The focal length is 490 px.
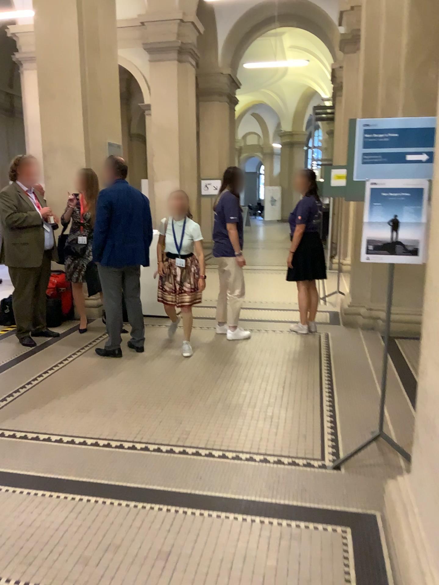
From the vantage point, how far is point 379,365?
13.7ft

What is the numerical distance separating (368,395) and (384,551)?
1.61 metres

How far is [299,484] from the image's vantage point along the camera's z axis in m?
2.45

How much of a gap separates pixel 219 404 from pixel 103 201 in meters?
2.01

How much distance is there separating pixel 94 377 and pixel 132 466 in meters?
1.42

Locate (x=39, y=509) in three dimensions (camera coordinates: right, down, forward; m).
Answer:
(-0.84, 1.04, 2.28)

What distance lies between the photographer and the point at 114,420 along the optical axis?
315cm

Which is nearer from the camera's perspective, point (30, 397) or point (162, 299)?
point (30, 397)

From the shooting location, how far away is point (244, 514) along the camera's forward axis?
2.22m

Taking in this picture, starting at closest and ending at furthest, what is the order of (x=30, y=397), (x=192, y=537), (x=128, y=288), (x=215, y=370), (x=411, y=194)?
(x=192, y=537) → (x=411, y=194) → (x=30, y=397) → (x=215, y=370) → (x=128, y=288)

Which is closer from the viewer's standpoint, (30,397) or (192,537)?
(192,537)

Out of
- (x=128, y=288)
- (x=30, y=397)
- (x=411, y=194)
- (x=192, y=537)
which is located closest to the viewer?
(x=192, y=537)

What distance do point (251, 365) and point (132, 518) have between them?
212 centimetres

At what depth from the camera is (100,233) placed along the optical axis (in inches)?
166

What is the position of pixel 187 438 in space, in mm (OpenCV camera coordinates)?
(-187, 918, 2930)

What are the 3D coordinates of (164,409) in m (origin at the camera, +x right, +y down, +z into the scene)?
(-0.37, 0.84, 3.34)

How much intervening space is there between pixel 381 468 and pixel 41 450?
190cm

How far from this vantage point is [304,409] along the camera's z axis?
332 centimetres

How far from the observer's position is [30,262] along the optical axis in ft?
15.2

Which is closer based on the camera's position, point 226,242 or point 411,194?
point 411,194

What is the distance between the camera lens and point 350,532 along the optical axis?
82.8 inches

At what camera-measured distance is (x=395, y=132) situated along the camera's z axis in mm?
2375

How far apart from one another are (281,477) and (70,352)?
8.74 ft
